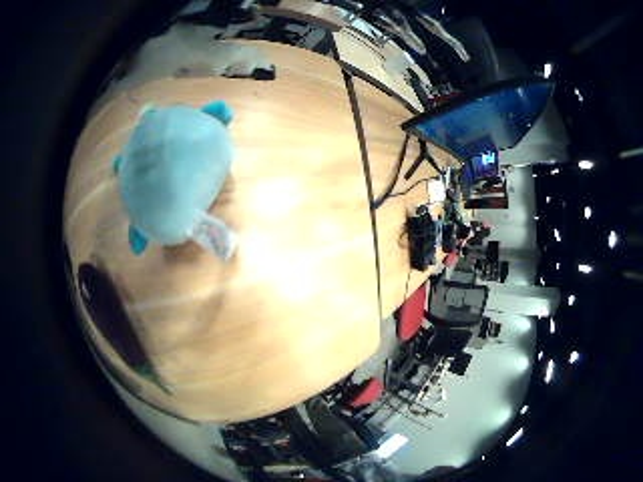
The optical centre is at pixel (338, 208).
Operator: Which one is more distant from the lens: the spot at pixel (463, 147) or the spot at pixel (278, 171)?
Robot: spot at pixel (463, 147)
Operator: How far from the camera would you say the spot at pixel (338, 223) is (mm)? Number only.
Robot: 246
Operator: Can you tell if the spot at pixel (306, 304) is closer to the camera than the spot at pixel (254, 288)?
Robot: nope
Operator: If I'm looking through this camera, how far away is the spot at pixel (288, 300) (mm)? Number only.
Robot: 192
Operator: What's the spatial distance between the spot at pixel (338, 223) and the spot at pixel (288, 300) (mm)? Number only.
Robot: 138
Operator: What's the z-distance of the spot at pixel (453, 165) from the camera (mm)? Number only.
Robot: 963
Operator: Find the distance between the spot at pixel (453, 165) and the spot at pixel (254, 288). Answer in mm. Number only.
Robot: 1396
